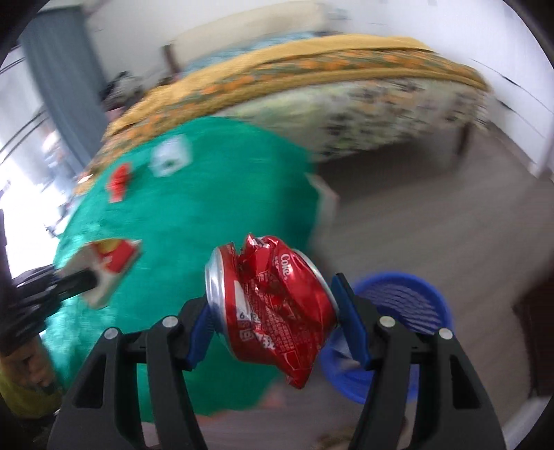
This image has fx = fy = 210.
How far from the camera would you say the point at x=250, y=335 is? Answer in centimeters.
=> Approximately 8.5 cm.
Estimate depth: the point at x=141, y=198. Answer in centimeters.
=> Approximately 32.9 cm.
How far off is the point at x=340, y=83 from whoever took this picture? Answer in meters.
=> Approximately 0.504 m.
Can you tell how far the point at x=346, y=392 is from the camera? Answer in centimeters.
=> Approximately 25.7 cm.
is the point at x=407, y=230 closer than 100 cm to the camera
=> Yes.
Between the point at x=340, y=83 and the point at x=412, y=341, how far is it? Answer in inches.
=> Approximately 26.1 in.
